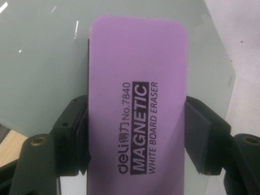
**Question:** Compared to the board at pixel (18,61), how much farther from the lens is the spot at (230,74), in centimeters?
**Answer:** 18.4

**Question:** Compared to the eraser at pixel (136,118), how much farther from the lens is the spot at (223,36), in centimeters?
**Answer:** 26.1

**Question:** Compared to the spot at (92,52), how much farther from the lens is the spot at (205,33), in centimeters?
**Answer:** 13.5

